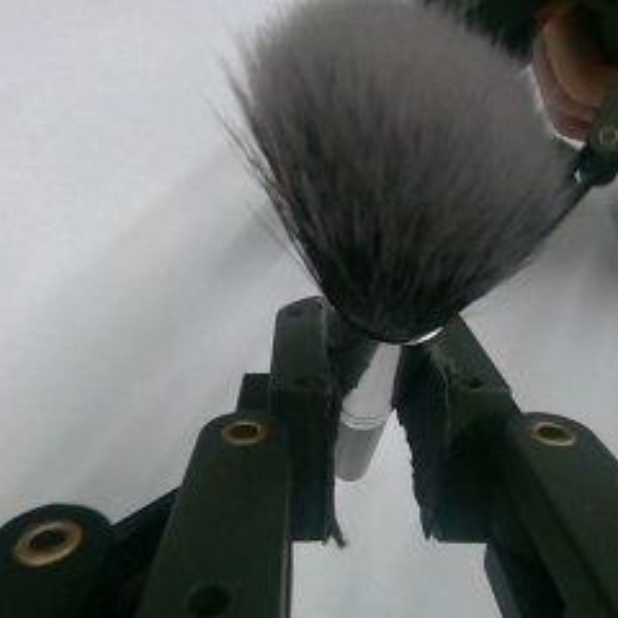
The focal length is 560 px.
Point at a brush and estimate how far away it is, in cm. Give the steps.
Pixel: (410, 168)
Edge pixels: (281, 217), (524, 77)
Size in pixels = √((524 - 281)² + (217 - 77)²) = 280 px
Physical size ≈ 3.7 cm
Depth = focal length · physical size / size in pixels = 560 · 3.7 / 280 = 7.4 cm
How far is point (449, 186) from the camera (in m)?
0.068
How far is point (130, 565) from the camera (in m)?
0.063
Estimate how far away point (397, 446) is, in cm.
19.8
